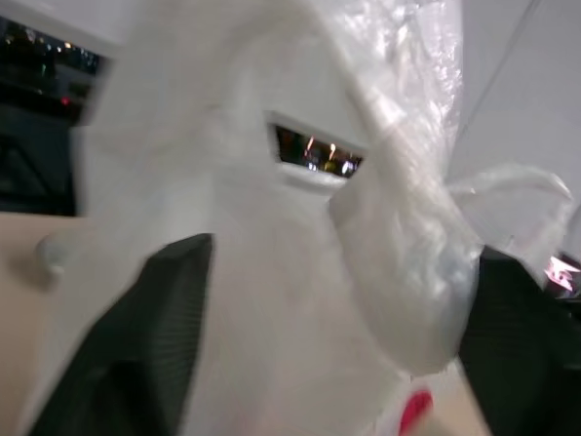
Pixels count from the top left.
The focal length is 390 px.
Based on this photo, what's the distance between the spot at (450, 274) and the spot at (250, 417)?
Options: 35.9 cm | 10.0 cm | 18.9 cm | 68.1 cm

10.0 cm

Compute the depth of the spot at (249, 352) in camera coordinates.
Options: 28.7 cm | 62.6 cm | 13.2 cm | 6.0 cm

13.2 cm

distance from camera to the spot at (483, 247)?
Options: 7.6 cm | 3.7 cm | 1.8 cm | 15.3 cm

7.6 cm

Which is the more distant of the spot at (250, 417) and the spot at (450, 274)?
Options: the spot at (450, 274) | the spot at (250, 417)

the spot at (250, 417)

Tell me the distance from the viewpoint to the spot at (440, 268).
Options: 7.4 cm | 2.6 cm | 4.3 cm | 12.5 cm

7.4 cm

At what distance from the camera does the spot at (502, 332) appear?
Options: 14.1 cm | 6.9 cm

6.9 cm

